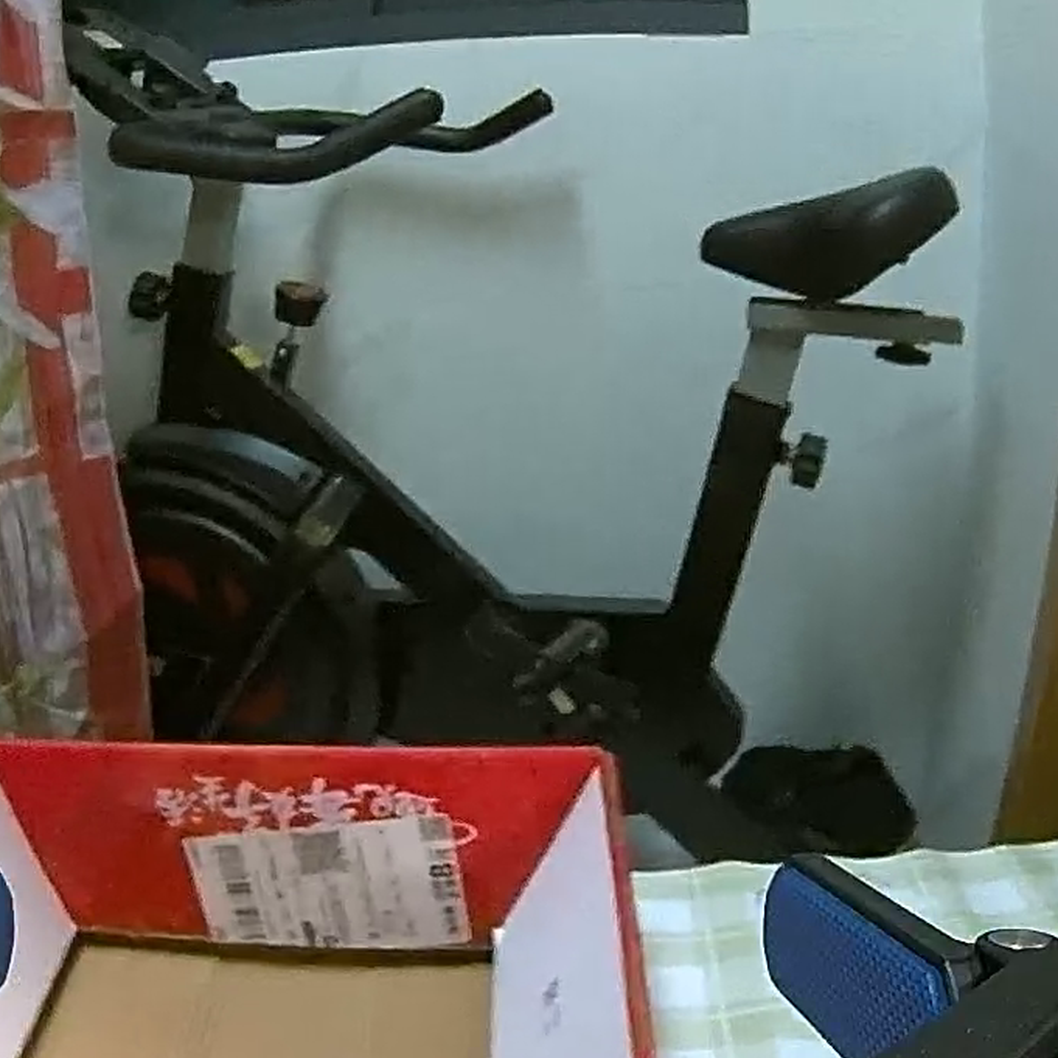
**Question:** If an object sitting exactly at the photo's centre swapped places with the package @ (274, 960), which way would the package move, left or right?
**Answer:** right

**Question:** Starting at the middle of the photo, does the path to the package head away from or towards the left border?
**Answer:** towards

